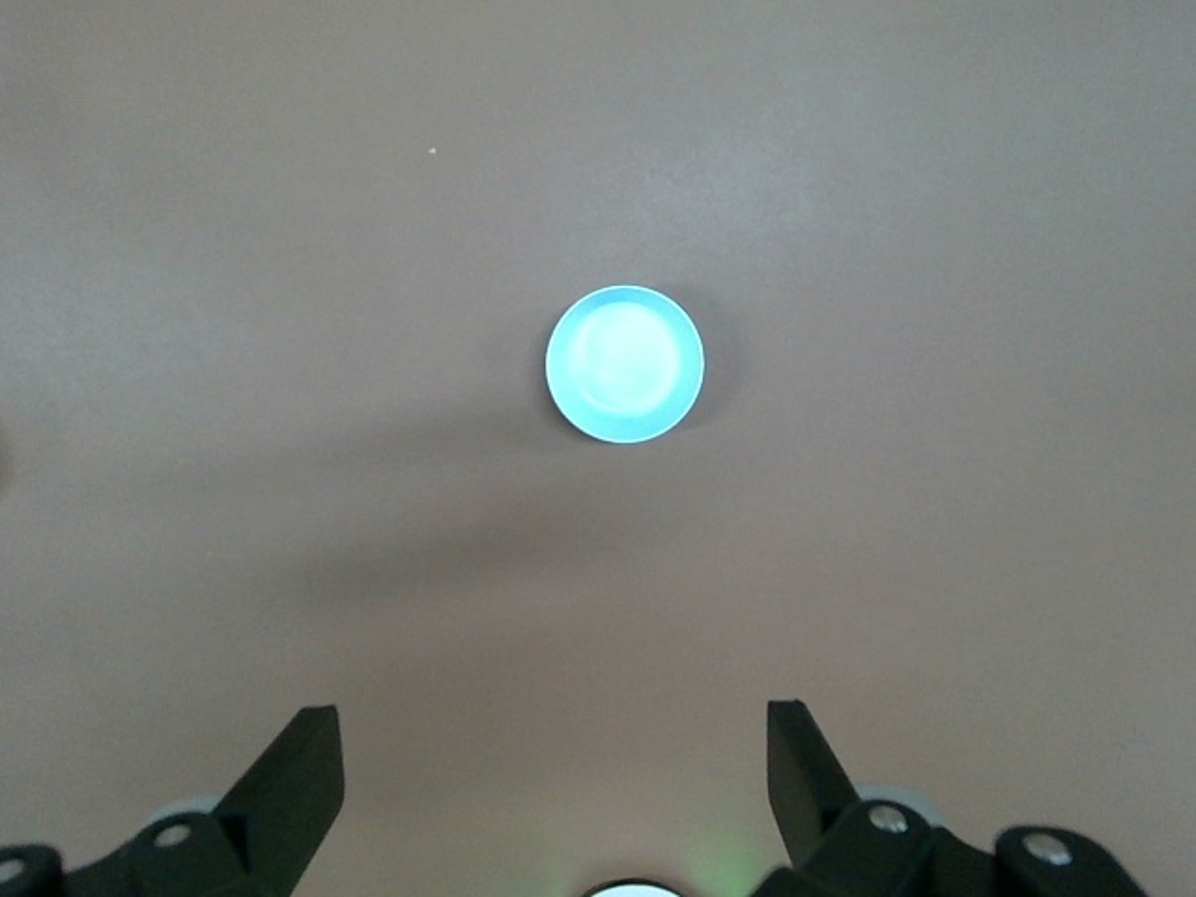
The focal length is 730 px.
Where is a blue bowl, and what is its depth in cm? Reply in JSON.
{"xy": [625, 365], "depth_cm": 58.8}
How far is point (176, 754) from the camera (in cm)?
66.9
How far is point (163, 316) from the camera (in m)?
0.586
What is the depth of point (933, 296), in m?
0.577
